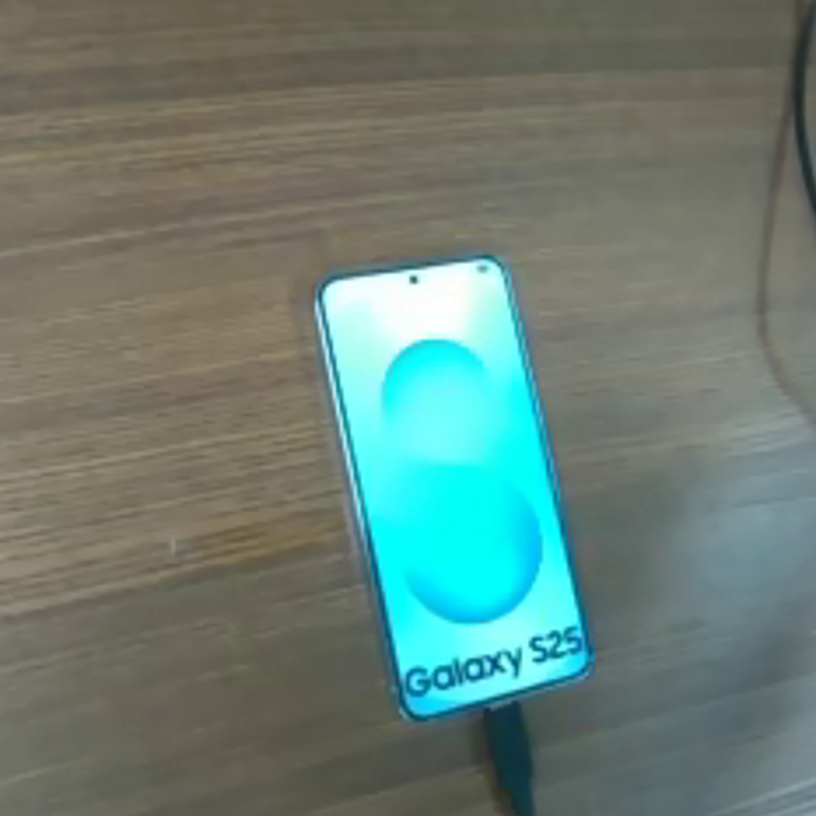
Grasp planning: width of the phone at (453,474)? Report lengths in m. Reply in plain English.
The real-world width of the phone at (453,474) is close to 0.070 meters.

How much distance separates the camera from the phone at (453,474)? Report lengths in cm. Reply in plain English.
The camera is separated from the phone at (453,474) by 37.8 centimeters.

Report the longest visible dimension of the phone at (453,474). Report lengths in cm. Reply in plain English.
From one end to the other, the phone at (453,474) is roughly 14.5 centimeters.

